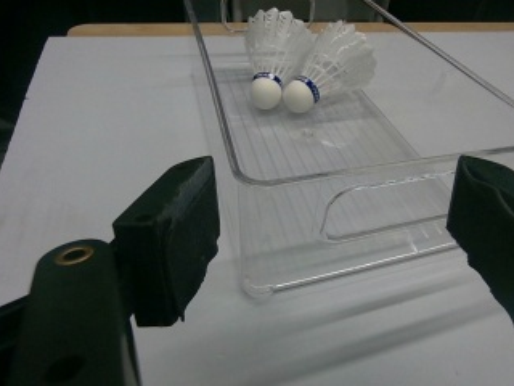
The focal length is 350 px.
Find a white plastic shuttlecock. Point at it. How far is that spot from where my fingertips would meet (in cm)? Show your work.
Where the fingertips would meet: at (341, 199), depth ≈ 11.2 cm
White plastic shuttlecock: at (336, 71), depth ≈ 28.3 cm
Ahead = object depth - fingertip depth = 28.3 - 11.2 = 17.1 cm
Right of the fingertips ≈ 1.1 cm
Down from the fingertips ≈ -10.1 cm
Distance = √(ahead² + right² + down²) = √(17.1² + 1.1² + (-10.1)²) = 19.9 cm
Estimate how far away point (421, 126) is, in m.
0.306
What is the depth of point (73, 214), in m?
0.194
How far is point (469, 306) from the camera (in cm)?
18.2
